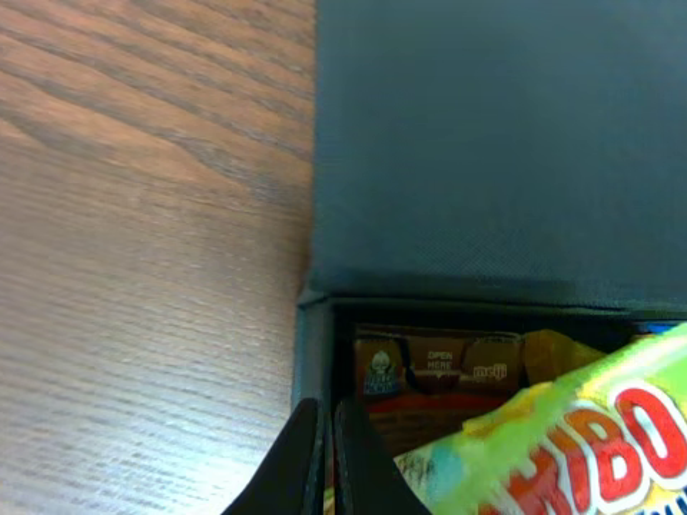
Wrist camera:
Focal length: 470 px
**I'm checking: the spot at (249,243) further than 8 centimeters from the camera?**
yes

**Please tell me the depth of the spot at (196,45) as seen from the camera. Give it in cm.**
Around 19.1 centimeters.

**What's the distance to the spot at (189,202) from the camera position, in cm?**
Its depth is about 18.4 centimeters.

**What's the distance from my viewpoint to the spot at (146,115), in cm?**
The depth is 18.5 centimeters.

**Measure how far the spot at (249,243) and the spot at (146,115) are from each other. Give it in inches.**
It's about 2.6 inches.

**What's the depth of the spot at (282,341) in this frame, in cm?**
I'd say 18.3 centimeters.

